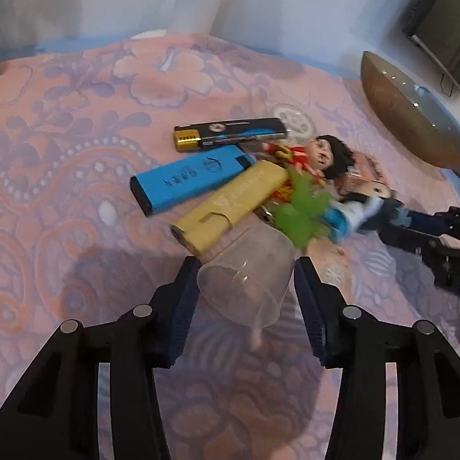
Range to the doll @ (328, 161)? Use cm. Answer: 17.3 cm
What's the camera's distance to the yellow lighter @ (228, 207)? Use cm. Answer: 13.9 cm
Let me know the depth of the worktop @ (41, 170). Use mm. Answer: 118 mm
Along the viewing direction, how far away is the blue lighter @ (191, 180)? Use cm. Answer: 14.4 cm
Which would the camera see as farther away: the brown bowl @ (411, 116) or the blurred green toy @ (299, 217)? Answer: the brown bowl
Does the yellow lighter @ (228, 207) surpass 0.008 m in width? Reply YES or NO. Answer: YES
